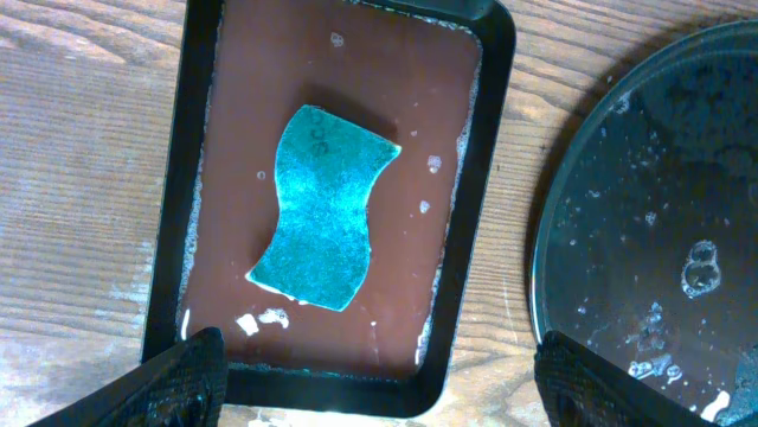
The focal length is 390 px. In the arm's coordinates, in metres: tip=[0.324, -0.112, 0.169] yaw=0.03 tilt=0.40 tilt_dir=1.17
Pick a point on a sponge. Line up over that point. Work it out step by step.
Sponge: at (322, 205)
Going straight down, the gripper lands at: (338, 244)
Error right in the image ≈ -0.009 m
Error up in the image ≈ 0.024 m
Image right, in the arm's axes = (cos(yaw), sin(yaw)) = (cos(0.03), sin(0.03)) = (1.000, 0.030)
Image up, in the arm's axes = (-sin(yaw), cos(yaw)) = (-0.030, 1.000)
Move = error right × image right + error up × image up = -0.009 × (1.000, 0.030) + 0.024 × (-0.030, 1.000) = (-0.010, 0.024) m
Target = tip + move = (0.324, -0.112) + (-0.010, 0.024) = (0.314, -0.088) m
Length of the move = √((-0.010)² + 0.024²) = 0.026 m
Lined up before the move (within 0.02 m)? 0.026 ≥ 0.02, so no
